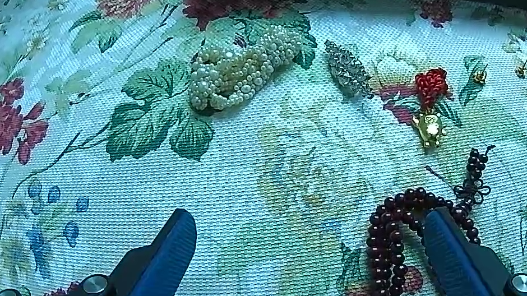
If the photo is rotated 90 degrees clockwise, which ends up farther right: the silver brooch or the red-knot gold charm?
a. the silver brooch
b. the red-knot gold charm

a. the silver brooch

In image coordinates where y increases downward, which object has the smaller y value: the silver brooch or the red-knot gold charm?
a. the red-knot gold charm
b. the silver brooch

b. the silver brooch

